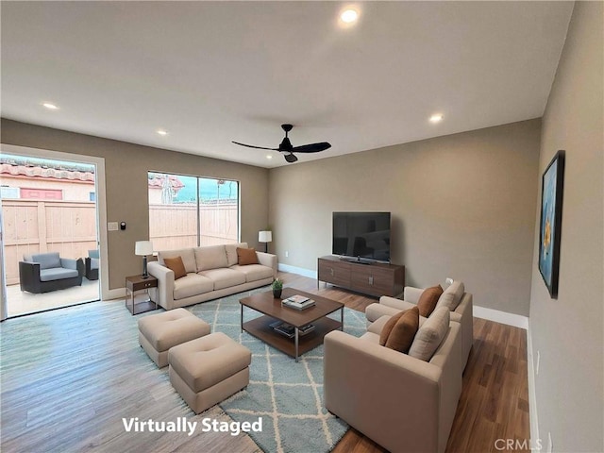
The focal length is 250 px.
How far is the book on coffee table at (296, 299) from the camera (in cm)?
312.2
